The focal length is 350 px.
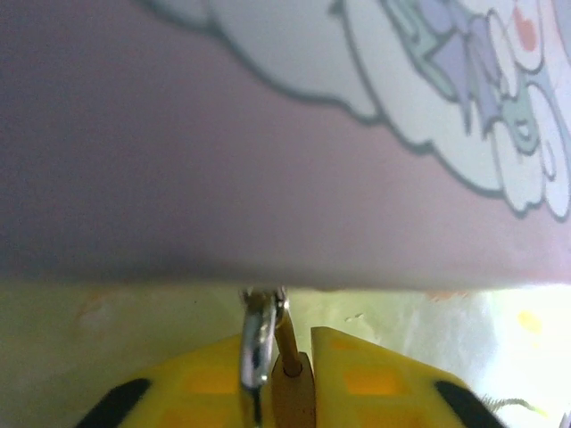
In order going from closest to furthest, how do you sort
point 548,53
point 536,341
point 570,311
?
point 548,53 → point 536,341 → point 570,311

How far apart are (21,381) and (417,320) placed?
0.148m

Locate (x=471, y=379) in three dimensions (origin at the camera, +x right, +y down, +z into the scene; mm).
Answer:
(102, 91, 191)

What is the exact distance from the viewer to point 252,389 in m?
0.061

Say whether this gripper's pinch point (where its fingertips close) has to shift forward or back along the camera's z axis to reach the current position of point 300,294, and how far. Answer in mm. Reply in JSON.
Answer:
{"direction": "forward", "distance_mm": 21}

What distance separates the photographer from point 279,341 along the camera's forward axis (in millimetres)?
84

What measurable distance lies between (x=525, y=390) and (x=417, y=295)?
0.510ft

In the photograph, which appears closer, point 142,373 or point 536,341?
point 142,373

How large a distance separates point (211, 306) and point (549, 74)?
0.089m

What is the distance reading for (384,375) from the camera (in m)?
0.070

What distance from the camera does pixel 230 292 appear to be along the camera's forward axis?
10.0 cm

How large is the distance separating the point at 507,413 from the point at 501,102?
0.819ft

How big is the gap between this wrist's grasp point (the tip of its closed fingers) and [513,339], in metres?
0.216

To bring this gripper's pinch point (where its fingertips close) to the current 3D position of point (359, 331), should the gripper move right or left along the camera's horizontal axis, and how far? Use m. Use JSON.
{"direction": "right", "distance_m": 0.027}

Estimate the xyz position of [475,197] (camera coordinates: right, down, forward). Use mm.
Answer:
(19, -2, 34)

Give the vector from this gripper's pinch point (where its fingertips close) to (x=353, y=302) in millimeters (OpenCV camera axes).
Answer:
(25, 4, 38)

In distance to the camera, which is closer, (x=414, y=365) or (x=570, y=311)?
(x=414, y=365)

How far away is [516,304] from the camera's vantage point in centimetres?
24.7

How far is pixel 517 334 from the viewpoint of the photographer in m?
0.242

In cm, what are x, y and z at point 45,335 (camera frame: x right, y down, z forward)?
(-4.9, 2.5, 7.1)

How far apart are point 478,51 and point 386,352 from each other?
6.0 centimetres

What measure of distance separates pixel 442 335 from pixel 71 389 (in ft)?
0.534

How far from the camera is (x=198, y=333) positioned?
0.092 meters

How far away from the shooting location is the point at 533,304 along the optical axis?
0.895ft

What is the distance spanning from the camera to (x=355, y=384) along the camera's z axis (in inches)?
2.75

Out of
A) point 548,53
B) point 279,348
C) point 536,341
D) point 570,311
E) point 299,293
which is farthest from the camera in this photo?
point 570,311
